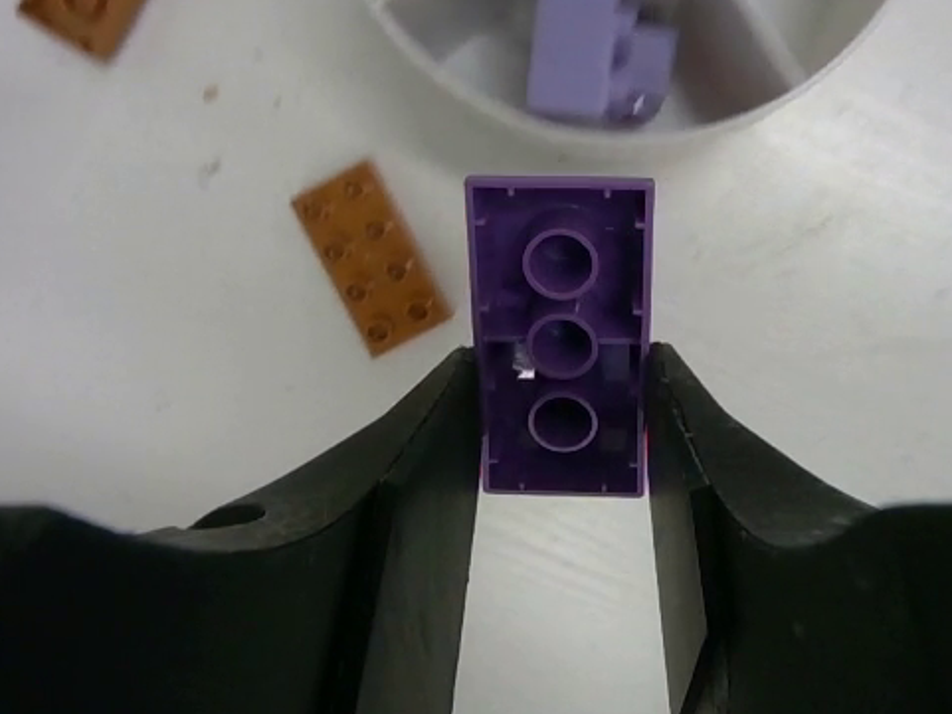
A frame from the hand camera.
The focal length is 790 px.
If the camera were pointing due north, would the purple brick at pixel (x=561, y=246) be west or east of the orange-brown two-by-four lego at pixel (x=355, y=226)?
east
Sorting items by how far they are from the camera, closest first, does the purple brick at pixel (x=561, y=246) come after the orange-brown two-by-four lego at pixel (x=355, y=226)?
no
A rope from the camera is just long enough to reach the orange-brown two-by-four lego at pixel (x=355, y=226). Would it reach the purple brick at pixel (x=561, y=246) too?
yes
